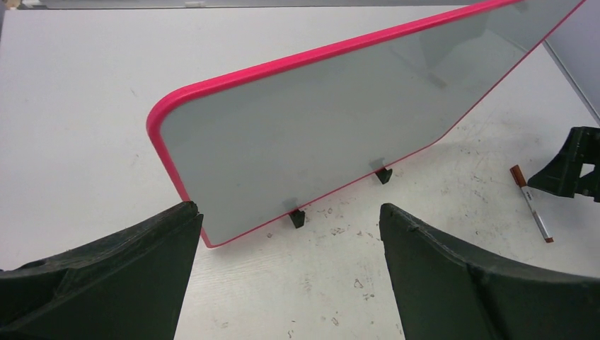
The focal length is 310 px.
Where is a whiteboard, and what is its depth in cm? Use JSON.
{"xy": [274, 132], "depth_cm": 22.3}
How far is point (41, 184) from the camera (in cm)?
41.4
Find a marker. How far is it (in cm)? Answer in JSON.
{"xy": [515, 170], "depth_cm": 54.9}
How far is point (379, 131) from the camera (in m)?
0.34
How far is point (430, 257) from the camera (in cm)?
9.0
